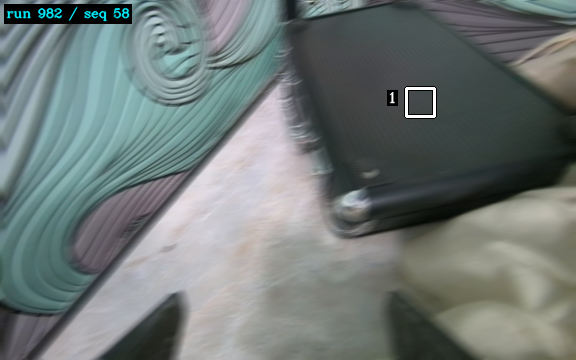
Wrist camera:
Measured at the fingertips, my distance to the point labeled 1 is 0.19 m.
